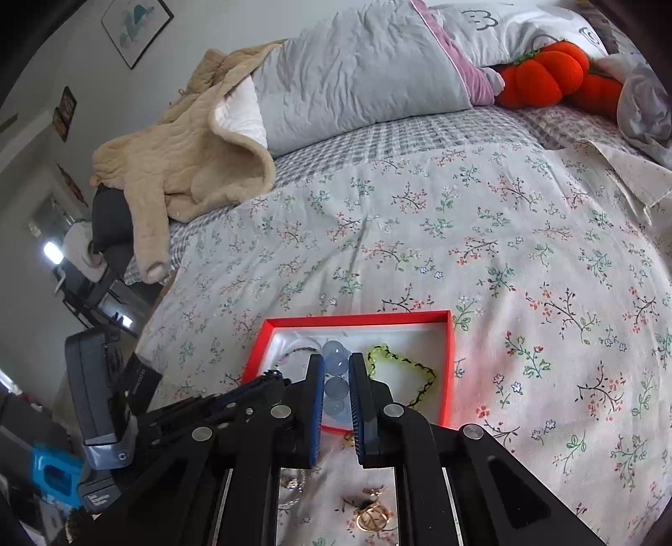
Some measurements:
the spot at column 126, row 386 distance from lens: 34 cm
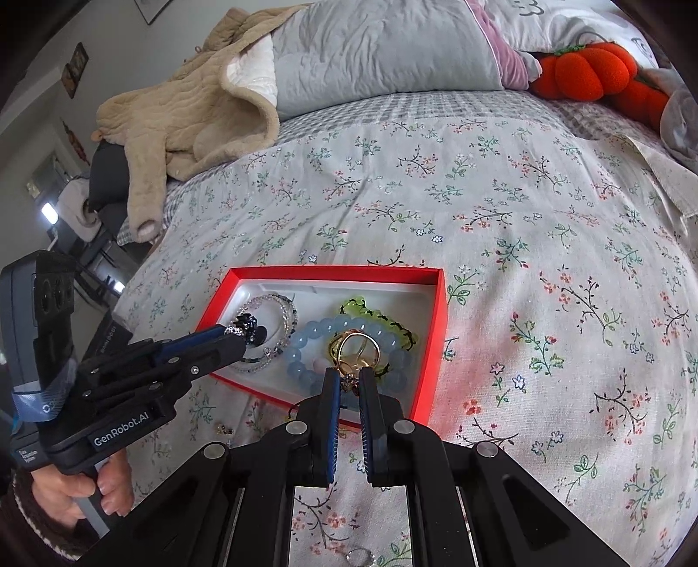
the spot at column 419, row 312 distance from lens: 15 cm
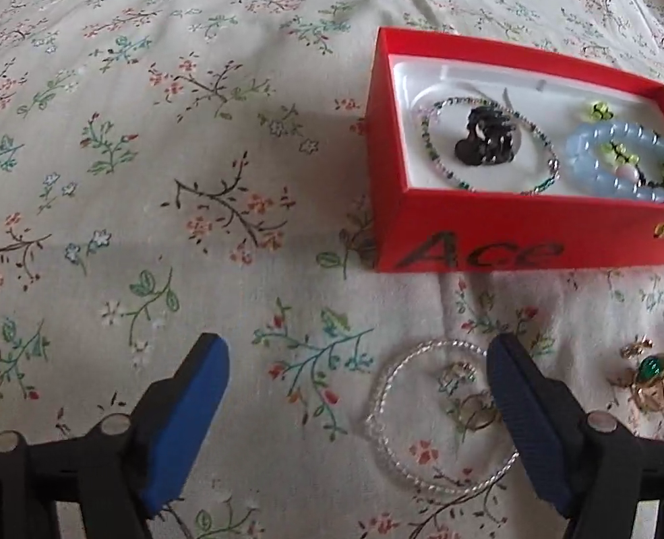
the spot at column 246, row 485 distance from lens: 13 cm
